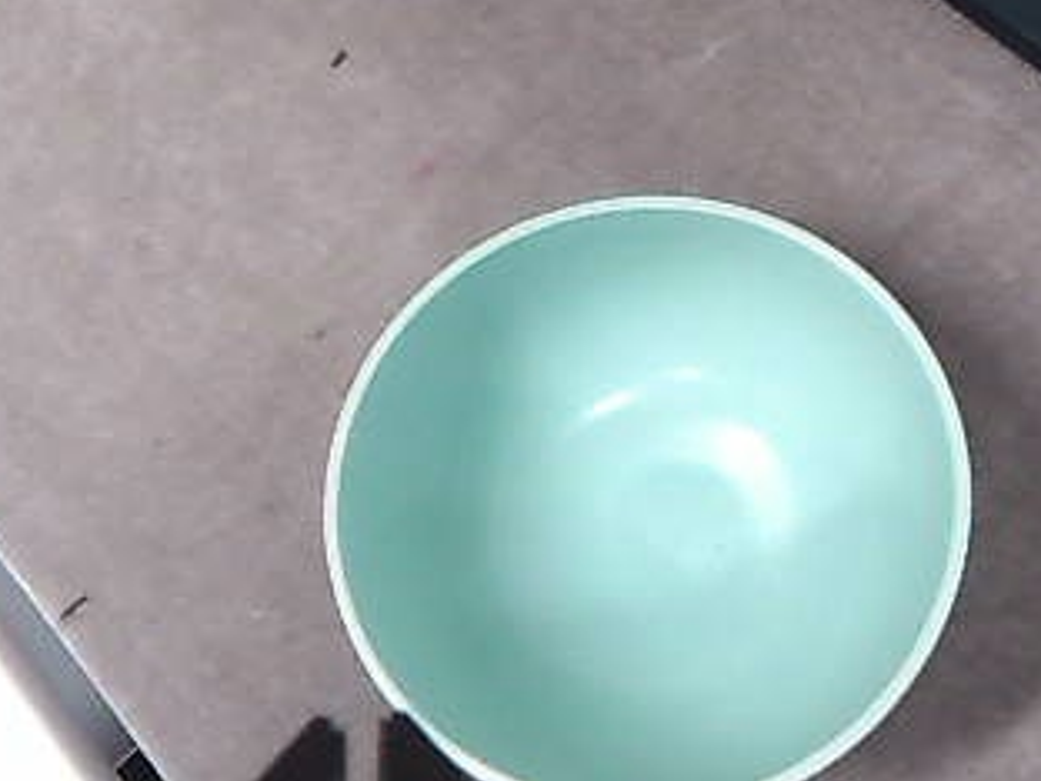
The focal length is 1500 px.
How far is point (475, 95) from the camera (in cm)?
37.8
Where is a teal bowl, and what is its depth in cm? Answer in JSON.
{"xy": [652, 502], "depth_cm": 32.8}
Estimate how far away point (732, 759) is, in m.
0.27
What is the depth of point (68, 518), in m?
0.38
